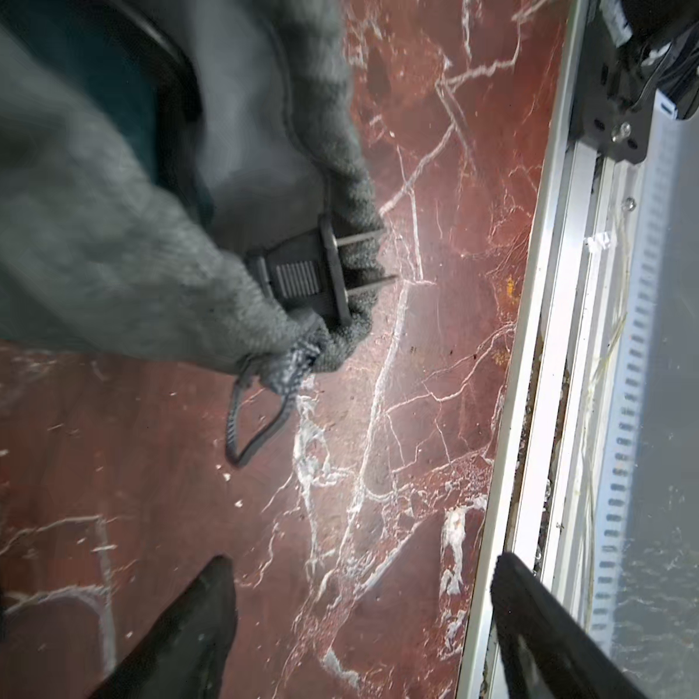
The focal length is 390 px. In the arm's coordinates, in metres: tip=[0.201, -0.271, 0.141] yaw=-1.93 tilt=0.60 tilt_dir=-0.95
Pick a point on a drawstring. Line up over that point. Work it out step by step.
Drawstring: at (256, 424)
Spot straight below the gripper: (280, 452)
Gap right in the image: about -0.012 m
Gap up in the image: about 0.016 m
Image right, in the arm's axes = (cos(yaw), sin(yaw)) = (cos(-1.93), sin(-1.93)) = (-0.352, -0.936)
Image up, in the arm's axes = (-sin(yaw), cos(yaw)) = (0.936, -0.352)
Move = gap right * image right + gap up * image up = -0.012 * (-0.352, -0.936) + 0.016 * (0.936, -0.352) = (0.019, 0.006) m
Target = tip + move = (0.201, -0.271) + (0.019, 0.006) = (0.220, -0.265) m
Distance to move = sqrt(0.019^2 + 0.006^2) = 0.01992 m
Lined up before the move (within 0.02 m)? 0.01992 < 0.02, so yes
